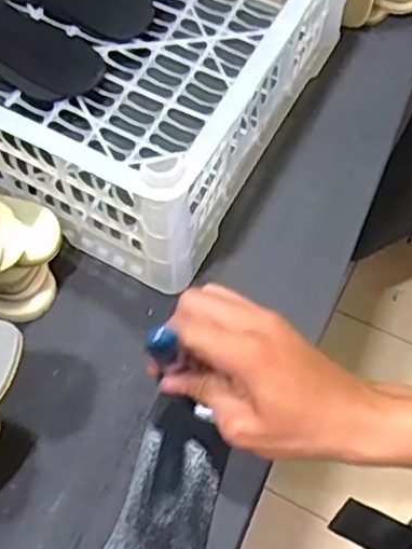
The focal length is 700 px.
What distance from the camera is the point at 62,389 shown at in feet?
1.630

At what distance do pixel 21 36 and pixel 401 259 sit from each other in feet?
3.386

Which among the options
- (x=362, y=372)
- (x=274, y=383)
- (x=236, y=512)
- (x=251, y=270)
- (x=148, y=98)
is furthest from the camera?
(x=362, y=372)

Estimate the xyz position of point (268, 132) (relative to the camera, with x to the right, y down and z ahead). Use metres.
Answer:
(0.053, -0.121, 0.590)

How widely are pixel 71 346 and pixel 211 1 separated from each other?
356 mm

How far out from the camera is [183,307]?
1.386 ft

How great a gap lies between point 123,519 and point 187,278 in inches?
7.00

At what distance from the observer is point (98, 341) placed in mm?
513

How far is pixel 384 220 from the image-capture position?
1.228 metres

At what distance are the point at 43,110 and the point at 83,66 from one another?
5.5cm

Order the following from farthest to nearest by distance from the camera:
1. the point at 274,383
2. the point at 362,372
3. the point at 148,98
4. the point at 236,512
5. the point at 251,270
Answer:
the point at 362,372
the point at 148,98
the point at 251,270
the point at 236,512
the point at 274,383

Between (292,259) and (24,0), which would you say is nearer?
(292,259)

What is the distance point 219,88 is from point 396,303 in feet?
3.089

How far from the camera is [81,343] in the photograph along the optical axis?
51.2cm

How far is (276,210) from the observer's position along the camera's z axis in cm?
55.9

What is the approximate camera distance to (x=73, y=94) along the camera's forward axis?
0.601 meters

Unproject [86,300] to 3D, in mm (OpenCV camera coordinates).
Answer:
(-91, 20, 527)

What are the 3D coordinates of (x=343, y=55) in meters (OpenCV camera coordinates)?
(0.124, -0.198, 0.631)

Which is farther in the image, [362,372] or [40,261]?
[362,372]

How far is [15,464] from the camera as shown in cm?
47.1

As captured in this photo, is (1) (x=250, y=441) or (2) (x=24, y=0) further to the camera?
(2) (x=24, y=0)

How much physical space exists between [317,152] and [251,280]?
0.123 m

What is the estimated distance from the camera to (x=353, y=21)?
637mm
